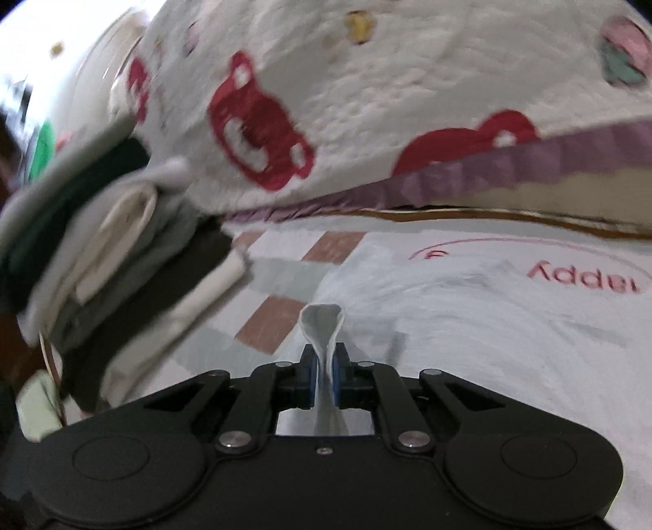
The scene depth at the surface at (418, 387) is 9 centimeters.
Between the surface at (90, 265) and the surface at (197, 125), the object deeper in the scene is the surface at (197, 125).
Measured point to point, the surface at (548, 321) and the surface at (197, 125) are 63 centimeters apart.
Between the surface at (90, 265) and the surface at (270, 142), the distance is 33 centimeters.
